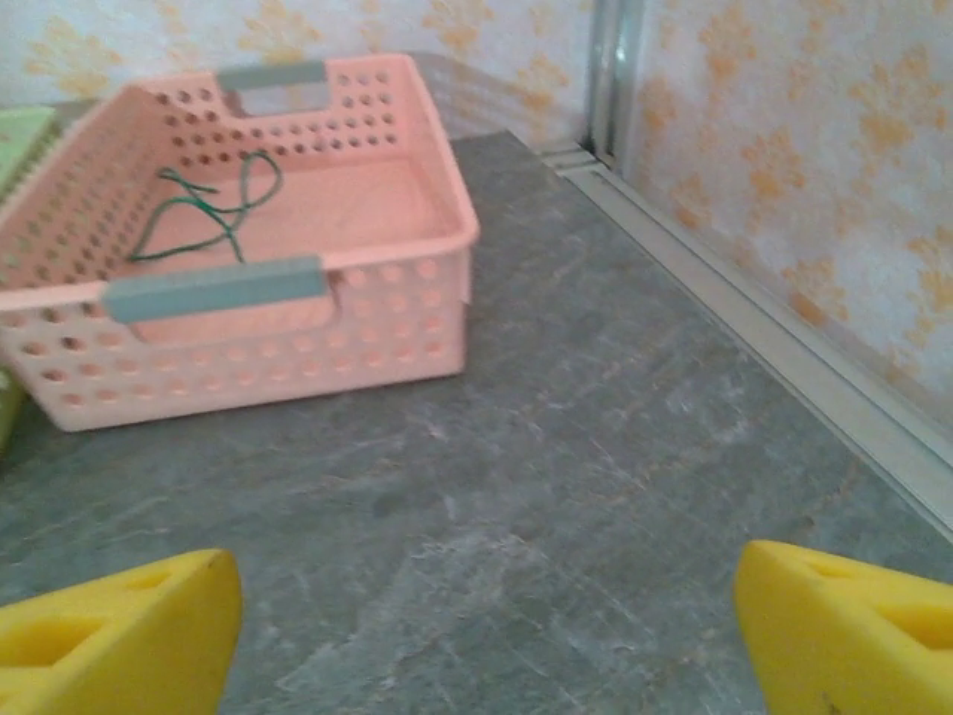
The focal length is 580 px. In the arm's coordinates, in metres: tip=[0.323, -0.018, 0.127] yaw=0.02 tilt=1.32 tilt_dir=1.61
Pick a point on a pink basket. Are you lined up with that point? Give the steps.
Pink basket: pixel (349, 297)
Going straight down, the gripper lands: below the picture
Error right in the picture ≈ -0.059 m
Error up in the picture ≈ 0.150 m
Picture right, in the arm's axes = (cos(yaw), sin(yaw)) = (cos(0.02), sin(0.02)) = (1.000, 0.020)
Picture up, in the arm's axes = (-sin(yaw), cos(yaw)) = (-0.020, 1.000)
Move = error right * picture right + error up * picture up = -0.059 * (1.000, 0.020) + 0.150 * (-0.020, 1.000) = (-0.062, 0.149) m
Goal = tip + move = (0.323, -0.018) + (-0.062, 0.149) = (0.261, 0.131) m
Length of the move = sqrt((-0.062)^2 + 0.149^2) = 0.161 m
Lined up (within 0.02 m)? 0.161 >= 0.02, so no
